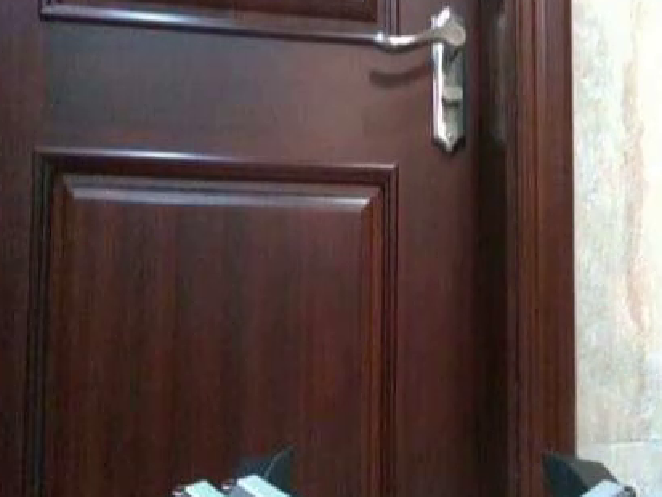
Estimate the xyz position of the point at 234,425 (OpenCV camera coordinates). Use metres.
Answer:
(-0.121, 0.172, 0.687)

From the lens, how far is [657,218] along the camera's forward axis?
1.989ft

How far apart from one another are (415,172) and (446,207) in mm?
55

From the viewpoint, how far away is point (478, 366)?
2.231 feet

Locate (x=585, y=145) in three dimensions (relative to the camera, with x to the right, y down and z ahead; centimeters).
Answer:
(31.3, -9.6, 61.4)

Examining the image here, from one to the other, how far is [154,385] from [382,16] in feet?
1.559

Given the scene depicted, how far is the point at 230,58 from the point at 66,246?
0.272m

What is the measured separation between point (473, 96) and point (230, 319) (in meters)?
0.398

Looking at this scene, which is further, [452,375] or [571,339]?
[452,375]

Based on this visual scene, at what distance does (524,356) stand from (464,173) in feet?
0.720

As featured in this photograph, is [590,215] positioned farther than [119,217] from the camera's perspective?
No

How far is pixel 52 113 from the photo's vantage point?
712mm

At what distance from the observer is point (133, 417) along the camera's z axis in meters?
0.685

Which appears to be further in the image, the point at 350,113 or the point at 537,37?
the point at 350,113

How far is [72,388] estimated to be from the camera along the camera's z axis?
68.5 centimetres

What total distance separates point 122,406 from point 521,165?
541mm

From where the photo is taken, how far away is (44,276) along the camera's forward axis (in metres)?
0.695

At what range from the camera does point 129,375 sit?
68.9 cm

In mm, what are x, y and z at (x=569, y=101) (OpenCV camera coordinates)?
(285, -132, 602)

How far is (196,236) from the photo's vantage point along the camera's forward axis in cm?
70.4

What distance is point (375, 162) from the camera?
0.714 metres
